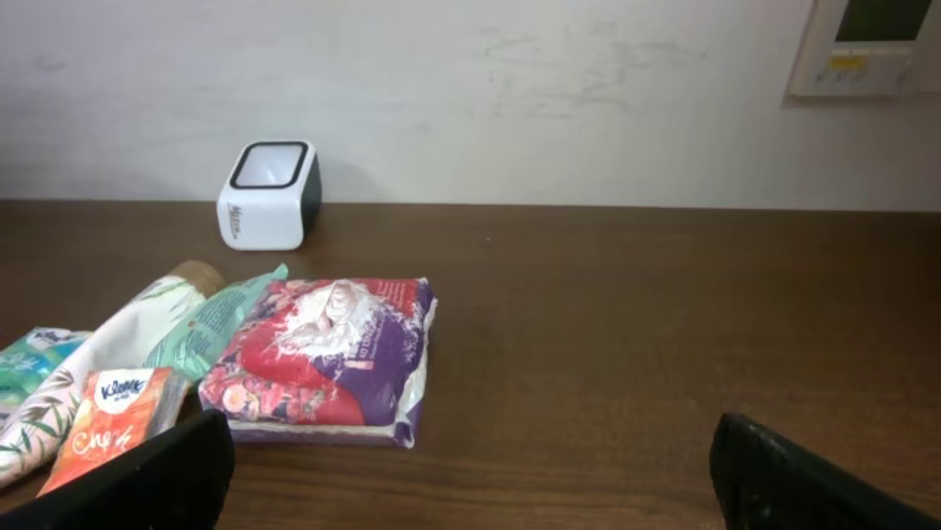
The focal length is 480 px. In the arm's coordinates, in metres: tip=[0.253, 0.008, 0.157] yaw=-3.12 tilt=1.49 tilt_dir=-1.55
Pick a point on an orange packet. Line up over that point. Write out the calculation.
Orange packet: pixel (133, 398)
Going straight down, the gripper lands: below the picture
Gap right in the picture ~ -0.193 m
Gap up in the picture ~ 0.130 m
Picture right, in the arm's axes = (cos(yaw), sin(yaw)) = (cos(-3.12), sin(-3.12)) = (-1.000, -0.022)
Picture up, in the arm's axes = (-sin(yaw), cos(yaw)) = (0.022, -1.000)
Move = gap right * picture right + gap up * picture up = -0.193 * (-1.000, -0.022) + 0.130 * (0.022, -1.000) = (0.196, -0.126) m
Goal = tip + move = (0.253, 0.008) + (0.196, -0.126) = (0.449, -0.118) m
Length of the move = sqrt(0.196**2 + (-0.126)**2) = 0.233 m
Lined up to begin with (within 0.02 m)? 0.233 >= 0.02, so no
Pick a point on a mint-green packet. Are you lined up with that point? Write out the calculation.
Mint-green packet: pixel (187, 351)
Going straight down, the gripper lands: below the picture
Gap right in the picture ~ -0.181 m
Gap up in the picture ~ 0.170 m
Picture right, in the arm's axes = (cos(yaw), sin(yaw)) = (cos(-3.12), sin(-3.12)) = (-1.000, -0.022)
Picture up, in the arm's axes = (-sin(yaw), cos(yaw)) = (0.022, -1.000)
Move = gap right * picture right + gap up * picture up = -0.181 * (-1.000, -0.022) + 0.170 * (0.022, -1.000) = (0.185, -0.166) m
Goal = tip + move = (0.253, 0.008) + (0.185, -0.166) = (0.438, -0.158) m
Length of the move = sqrt(0.185**2 + (-0.166)**2) = 0.249 m
Lined up (within 0.02 m)? 0.249 >= 0.02, so no
